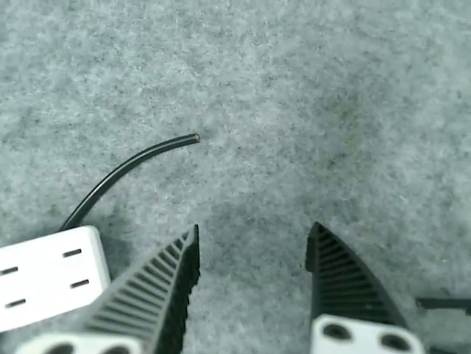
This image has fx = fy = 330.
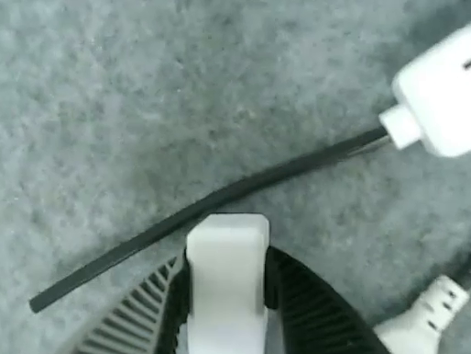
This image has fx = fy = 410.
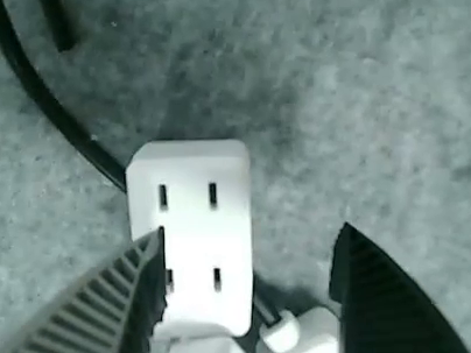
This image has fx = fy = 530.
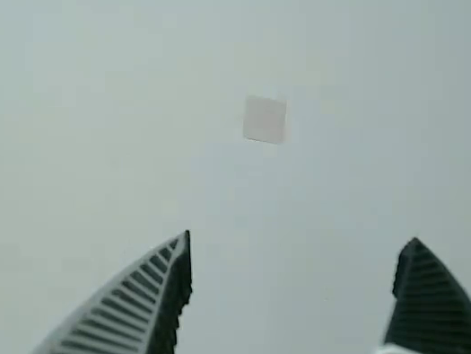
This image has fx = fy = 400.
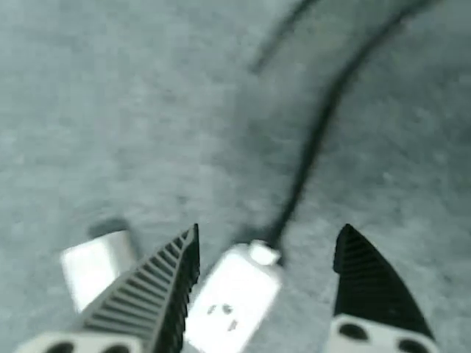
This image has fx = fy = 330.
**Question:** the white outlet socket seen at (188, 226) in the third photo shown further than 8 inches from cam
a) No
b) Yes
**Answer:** a

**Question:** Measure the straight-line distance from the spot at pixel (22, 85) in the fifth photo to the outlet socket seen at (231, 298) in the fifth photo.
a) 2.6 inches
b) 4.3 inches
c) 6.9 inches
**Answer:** c

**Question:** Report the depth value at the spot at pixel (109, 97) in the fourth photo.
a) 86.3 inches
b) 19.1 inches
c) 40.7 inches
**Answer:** b

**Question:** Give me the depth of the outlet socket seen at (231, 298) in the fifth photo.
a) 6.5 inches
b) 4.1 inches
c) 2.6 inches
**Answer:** a

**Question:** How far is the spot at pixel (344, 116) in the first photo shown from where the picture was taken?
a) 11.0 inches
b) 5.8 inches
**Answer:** b

